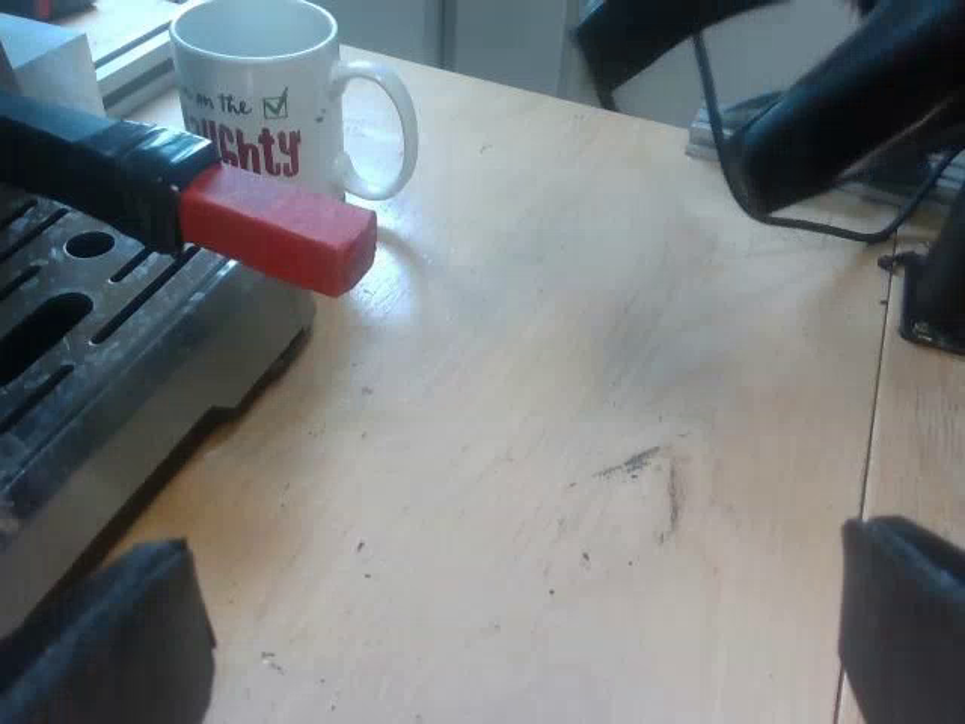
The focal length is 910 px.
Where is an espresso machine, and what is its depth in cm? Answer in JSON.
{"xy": [106, 377], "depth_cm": 32.2}
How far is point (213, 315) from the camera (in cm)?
35.6
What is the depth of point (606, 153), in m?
0.58
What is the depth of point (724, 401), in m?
0.42
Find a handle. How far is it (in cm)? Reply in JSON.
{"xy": [83, 159], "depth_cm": 24.3}
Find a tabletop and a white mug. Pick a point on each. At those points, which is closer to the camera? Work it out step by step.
Tabletop: at (605, 454), depth ≈ 38.9 cm
White mug: at (257, 83), depth ≈ 43.5 cm
Compare the depths: 38.9 < 43.5
Closer to the camera: tabletop
